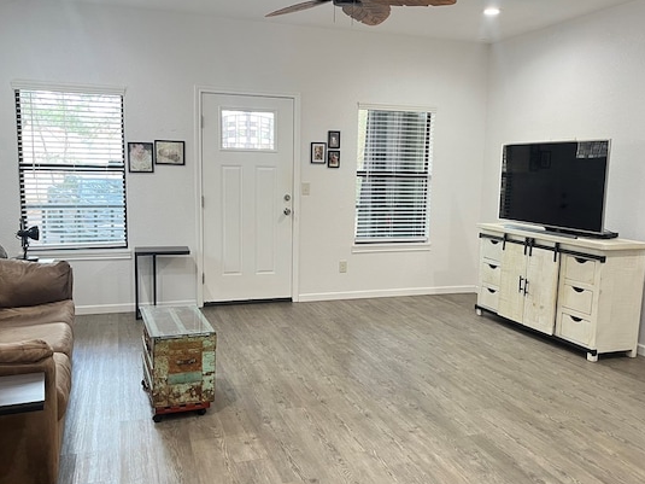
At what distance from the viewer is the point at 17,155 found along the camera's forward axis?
4888 mm

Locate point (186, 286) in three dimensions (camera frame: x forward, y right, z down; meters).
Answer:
(5.49, -1.32, 0.43)

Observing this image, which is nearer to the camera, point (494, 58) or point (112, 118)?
point (112, 118)

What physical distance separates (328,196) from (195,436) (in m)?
3.39

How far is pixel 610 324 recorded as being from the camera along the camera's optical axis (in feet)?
13.8

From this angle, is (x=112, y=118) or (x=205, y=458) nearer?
(x=205, y=458)

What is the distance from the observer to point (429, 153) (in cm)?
620

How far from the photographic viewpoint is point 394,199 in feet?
20.2

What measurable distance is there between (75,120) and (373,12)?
3.06 meters

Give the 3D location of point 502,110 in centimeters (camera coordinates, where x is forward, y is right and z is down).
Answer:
(606, 192, -140)

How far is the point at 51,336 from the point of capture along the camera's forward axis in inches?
119

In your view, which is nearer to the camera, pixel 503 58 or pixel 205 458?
pixel 205 458

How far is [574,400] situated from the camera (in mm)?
3494

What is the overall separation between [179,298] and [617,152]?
13.4ft

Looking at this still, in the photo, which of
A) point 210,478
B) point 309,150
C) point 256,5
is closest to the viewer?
point 210,478

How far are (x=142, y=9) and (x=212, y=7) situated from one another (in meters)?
0.65

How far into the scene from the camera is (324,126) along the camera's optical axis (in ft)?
18.9

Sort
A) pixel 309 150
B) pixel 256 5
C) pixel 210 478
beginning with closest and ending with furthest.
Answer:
pixel 210 478, pixel 256 5, pixel 309 150

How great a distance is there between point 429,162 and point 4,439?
16.3ft

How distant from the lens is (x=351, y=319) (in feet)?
17.2

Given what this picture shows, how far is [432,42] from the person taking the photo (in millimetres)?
6020

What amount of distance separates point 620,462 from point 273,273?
3.68 meters

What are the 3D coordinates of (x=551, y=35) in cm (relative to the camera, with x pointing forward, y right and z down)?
(531, 214, -193)
